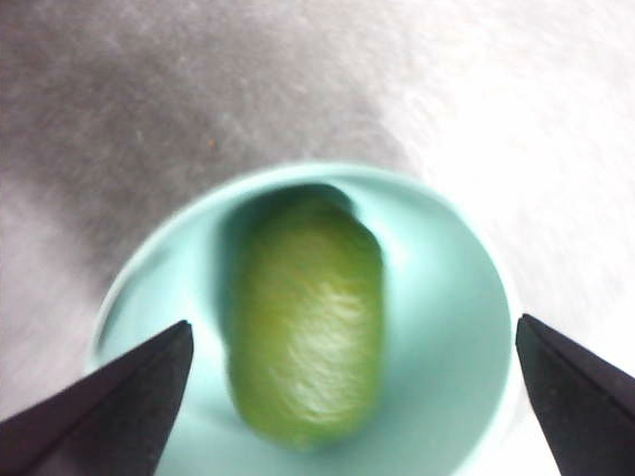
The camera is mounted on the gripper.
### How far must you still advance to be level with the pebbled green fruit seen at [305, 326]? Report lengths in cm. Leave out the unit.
1.8

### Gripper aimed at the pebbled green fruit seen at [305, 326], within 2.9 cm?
Yes.

